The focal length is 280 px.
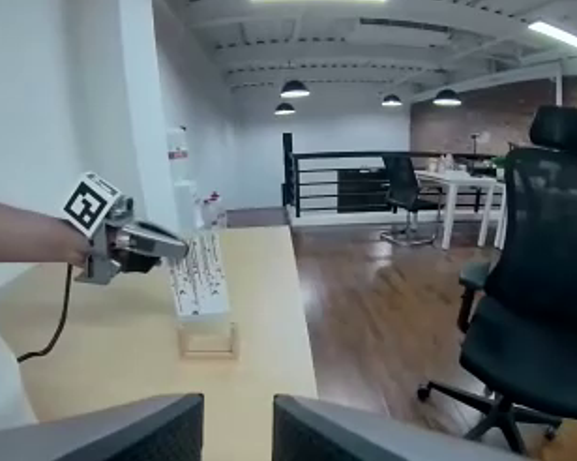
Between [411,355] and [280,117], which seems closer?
[411,355]

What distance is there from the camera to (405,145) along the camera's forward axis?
227.84 inches

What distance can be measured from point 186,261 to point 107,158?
4.146ft

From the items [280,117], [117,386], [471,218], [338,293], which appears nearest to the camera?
[117,386]

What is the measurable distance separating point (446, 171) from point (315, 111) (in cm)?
325.5

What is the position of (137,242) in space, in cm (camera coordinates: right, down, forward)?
(-21.1, 1.5, 36.2)

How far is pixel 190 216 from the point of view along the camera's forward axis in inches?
85.13

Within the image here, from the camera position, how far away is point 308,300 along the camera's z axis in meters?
2.035

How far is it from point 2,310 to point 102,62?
1291 millimetres

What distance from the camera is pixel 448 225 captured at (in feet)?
9.283

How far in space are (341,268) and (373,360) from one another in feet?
3.903

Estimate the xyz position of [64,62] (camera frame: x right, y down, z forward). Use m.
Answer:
(-1.041, -0.857, 1.022)

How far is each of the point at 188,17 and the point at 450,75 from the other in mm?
5020

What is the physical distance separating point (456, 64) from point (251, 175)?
446.6 centimetres

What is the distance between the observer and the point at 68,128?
1.078 meters

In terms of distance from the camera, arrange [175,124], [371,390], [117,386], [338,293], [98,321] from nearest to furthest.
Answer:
[117,386] < [98,321] < [371,390] < [338,293] < [175,124]

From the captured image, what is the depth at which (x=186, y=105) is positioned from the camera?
3104mm

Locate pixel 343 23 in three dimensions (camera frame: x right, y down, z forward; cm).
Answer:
(91.7, -311.5, 387.2)

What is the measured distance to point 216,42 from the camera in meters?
4.400

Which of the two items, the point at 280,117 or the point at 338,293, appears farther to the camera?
the point at 280,117

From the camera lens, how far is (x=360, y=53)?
15.298 feet

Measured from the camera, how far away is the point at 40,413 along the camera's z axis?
267mm
